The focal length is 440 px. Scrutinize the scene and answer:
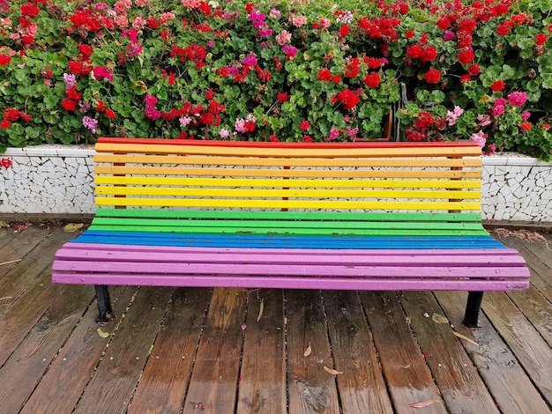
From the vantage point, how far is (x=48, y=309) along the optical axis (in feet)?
7.82

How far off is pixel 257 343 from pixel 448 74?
2.50m

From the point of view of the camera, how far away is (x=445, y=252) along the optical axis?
6.93 feet

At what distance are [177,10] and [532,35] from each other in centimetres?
260

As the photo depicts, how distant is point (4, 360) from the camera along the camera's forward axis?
2018 mm

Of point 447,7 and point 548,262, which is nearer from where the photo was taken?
point 548,262

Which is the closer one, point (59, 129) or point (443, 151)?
point (443, 151)

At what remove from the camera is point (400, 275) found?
6.52 ft

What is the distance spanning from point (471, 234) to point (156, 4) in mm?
2858

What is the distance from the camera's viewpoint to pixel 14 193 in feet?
10.9

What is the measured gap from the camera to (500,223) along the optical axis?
3361mm

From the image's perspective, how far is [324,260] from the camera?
2041 mm

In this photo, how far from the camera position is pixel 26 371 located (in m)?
1.96

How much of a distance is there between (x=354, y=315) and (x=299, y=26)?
2.11 meters

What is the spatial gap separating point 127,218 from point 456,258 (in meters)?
1.72

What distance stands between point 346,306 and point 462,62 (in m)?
1.99

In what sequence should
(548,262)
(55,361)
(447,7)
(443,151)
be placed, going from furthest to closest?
(447,7) > (548,262) > (443,151) > (55,361)

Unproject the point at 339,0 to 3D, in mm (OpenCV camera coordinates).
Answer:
(559, -1807, 3859)

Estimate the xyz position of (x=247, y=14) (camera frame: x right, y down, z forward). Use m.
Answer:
(-0.21, -1.44, 3.30)

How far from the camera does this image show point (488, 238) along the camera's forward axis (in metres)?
2.30

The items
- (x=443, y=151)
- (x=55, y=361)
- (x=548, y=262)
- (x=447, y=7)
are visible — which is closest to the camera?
(x=55, y=361)

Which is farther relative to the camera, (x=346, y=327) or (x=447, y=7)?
(x=447, y=7)

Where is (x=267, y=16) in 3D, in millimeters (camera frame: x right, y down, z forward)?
(-63, -1428, 3305)
